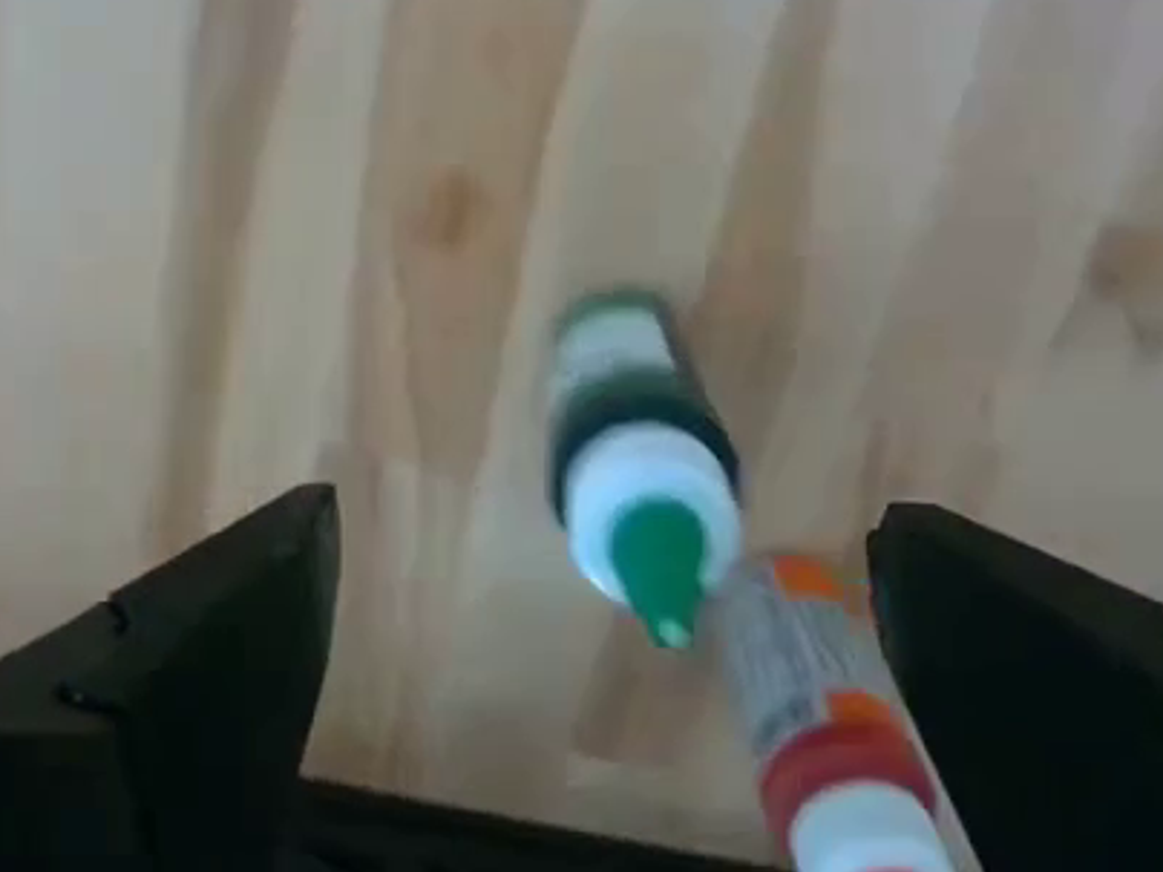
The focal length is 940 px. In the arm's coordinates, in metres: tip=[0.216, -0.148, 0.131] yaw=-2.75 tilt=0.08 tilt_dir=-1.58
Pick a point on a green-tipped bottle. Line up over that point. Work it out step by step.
Green-tipped bottle: pixel (628, 464)
Spot straight below the gripper: (569, 360)
Gap right in the picture ≈ 0.006 m
Gap up in the picture ≈ -0.007 m
Picture right, in the arm's axes = (cos(yaw), sin(yaw)) = (cos(-2.75), sin(-2.75)) = (-0.924, -0.382)
Picture up, in the arm's axes = (-sin(yaw), cos(yaw)) = (0.382, -0.924)
Move = gap right · picture right + gap up · picture up = 0.006 · (-0.924, -0.382) + (-0.007) · (0.382, -0.924) = (-0.008, 0.004) m
Target = tip + move = (0.216, -0.148) + (-0.008, 0.004) = (0.208, -0.144) m
Length of the move = √((-0.008)² + 0.004²) = 0.009 m
Lined up already (within 0.02 m)? 0.009 < 0.02, so yes
